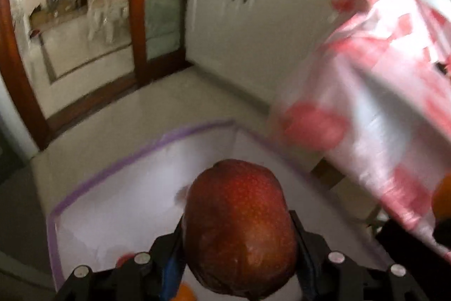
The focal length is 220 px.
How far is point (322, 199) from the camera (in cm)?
20.0
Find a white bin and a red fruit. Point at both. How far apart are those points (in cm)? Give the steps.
White bin: pixel (76, 199), depth ~ 16.0 cm
Red fruit: pixel (240, 230), depth ~ 7.0 cm
Offset in the image plane ~ 15.6 cm
Depth offset = 16.0 - 7.0 = 9.0 cm
Straight-line distance = sqrt(offset in the image plane**2 + depth offset**2) = sqrt(15.6**2 + 9.0**2) = 18.0 cm
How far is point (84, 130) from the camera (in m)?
0.917
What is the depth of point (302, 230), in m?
0.092
